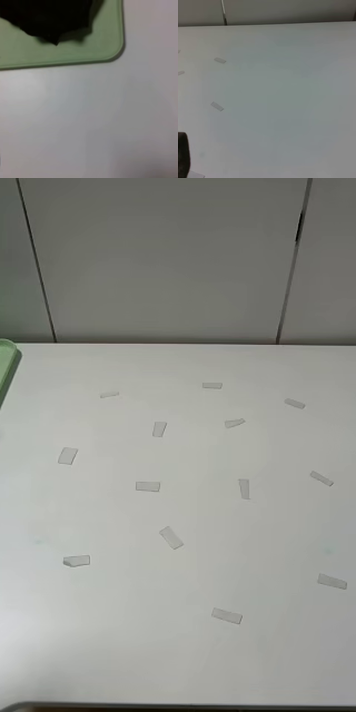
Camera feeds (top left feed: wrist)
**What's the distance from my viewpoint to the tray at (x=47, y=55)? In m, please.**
about 0.401 metres

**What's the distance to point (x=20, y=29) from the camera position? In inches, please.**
about 15.9 inches

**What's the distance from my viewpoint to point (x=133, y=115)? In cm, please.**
about 39.2 centimetres

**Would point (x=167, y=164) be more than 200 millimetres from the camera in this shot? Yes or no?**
yes

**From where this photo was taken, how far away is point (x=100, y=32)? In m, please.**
about 0.401 metres

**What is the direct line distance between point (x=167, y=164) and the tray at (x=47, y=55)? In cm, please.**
about 27.6 centimetres

